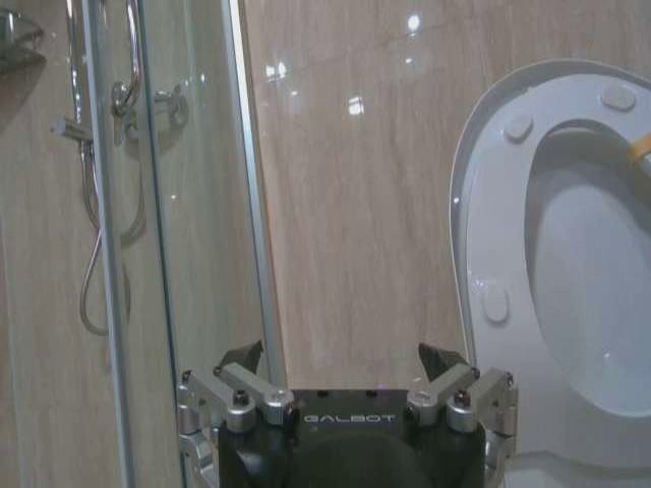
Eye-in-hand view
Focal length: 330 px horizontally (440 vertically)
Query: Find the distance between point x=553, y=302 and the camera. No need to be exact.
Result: About 0.49m.
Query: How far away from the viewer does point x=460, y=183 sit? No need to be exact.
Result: About 0.51m.
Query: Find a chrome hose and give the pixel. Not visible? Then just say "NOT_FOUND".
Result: x=94, y=255
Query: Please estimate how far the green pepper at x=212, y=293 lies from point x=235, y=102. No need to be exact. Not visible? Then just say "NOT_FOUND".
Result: NOT_FOUND
